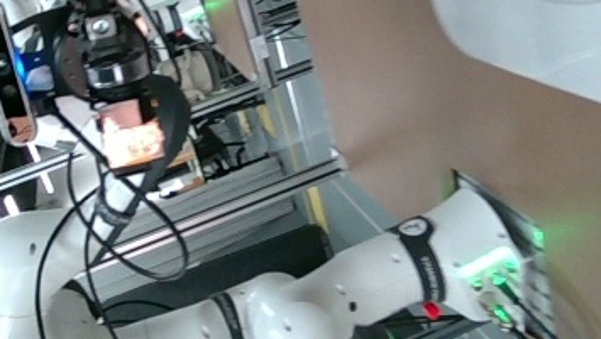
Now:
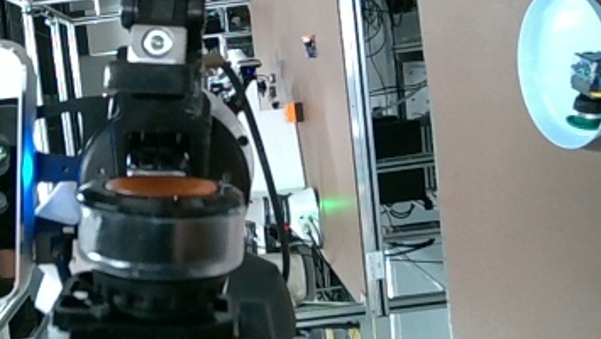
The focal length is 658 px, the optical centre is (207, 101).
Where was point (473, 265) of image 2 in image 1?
[323, 32]
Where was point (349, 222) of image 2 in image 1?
[232, 16]
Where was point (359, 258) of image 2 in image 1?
[245, 45]
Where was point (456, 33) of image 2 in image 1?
out of view
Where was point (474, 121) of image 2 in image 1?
out of view
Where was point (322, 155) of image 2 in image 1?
out of view
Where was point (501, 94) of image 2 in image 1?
out of view
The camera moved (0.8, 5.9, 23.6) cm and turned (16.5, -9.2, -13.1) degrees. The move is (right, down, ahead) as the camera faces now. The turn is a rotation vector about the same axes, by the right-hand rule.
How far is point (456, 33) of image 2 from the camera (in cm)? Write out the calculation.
Same point in image 1: out of view, so can't triangulate
Estimated depth ≈ 105.2 cm
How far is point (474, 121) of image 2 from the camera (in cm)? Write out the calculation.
Same point in image 1: out of view, so can't triangulate
Estimated depth ≈ 101.3 cm
